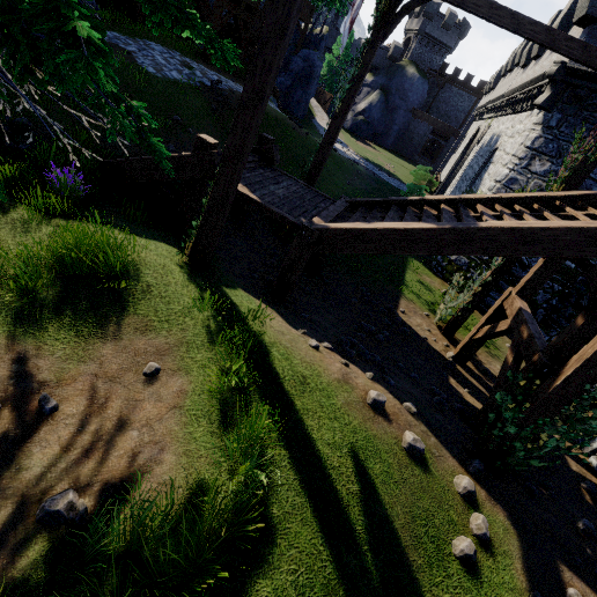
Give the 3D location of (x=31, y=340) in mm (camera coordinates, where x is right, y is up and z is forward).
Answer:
(-3508, -548, 4847)

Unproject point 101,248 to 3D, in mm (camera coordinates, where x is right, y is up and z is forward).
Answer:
(-3002, 774, 5562)

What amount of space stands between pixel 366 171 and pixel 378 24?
66.3ft

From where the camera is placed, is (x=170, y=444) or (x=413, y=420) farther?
(x=413, y=420)

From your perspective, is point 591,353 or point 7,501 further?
point 591,353

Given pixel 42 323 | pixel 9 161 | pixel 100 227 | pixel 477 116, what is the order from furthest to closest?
1. pixel 477 116
2. pixel 9 161
3. pixel 100 227
4. pixel 42 323

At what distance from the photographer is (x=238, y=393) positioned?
4.90 meters

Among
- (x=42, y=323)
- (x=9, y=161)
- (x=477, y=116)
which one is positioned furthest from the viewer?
(x=477, y=116)

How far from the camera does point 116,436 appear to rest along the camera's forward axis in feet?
13.9

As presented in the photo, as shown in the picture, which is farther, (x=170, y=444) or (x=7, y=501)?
(x=170, y=444)

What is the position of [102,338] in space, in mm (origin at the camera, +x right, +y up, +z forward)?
(-2712, -544, 5110)

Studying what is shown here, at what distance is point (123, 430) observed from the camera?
4296 millimetres

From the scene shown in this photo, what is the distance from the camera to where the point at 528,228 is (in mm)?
5919

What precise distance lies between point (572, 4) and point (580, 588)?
19.1 metres

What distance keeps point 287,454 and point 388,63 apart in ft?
188

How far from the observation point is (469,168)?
2343 centimetres

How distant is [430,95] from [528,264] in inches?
1974

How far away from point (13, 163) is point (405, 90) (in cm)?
5213

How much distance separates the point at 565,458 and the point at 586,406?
3.79m

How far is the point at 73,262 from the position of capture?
5453 mm

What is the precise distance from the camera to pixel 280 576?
11.8ft

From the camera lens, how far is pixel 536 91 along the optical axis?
48.7 ft

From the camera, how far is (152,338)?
521cm
